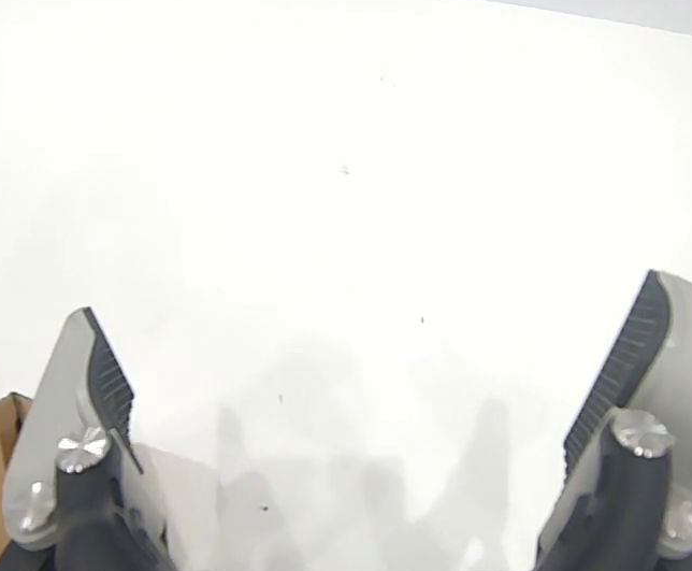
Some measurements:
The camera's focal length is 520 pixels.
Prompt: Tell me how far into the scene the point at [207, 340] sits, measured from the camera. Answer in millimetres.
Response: 258 millimetres.

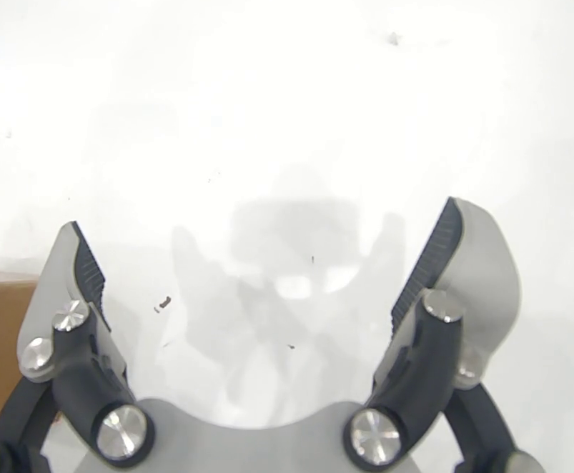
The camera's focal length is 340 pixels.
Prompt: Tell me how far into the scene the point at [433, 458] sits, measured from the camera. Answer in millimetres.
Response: 174 millimetres.

